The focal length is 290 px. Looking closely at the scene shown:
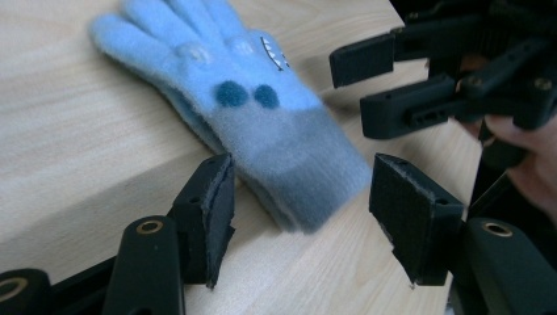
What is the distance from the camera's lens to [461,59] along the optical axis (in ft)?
0.57

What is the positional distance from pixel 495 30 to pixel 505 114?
67 mm

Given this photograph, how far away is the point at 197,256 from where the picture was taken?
0.07m

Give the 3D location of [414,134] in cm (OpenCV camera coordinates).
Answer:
(12.9, -2.2, 27.1)

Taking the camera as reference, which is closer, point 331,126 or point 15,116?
point 15,116

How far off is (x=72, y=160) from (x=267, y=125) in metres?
0.07

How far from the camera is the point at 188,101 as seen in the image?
0.384ft

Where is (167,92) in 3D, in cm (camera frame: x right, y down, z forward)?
(-4.6, -2.7, 11.8)

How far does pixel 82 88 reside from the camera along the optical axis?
0.10m

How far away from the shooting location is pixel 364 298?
0.15 m

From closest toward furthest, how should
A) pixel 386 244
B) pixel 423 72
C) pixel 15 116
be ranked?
pixel 15 116
pixel 386 244
pixel 423 72

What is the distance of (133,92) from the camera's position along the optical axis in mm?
117

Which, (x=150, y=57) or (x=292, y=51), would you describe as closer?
(x=150, y=57)

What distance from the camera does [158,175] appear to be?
0.361 feet

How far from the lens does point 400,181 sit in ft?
0.27

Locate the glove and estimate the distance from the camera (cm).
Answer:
[263, 124], 12.1 cm

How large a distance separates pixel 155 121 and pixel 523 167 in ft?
0.76

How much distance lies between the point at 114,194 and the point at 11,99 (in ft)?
0.14
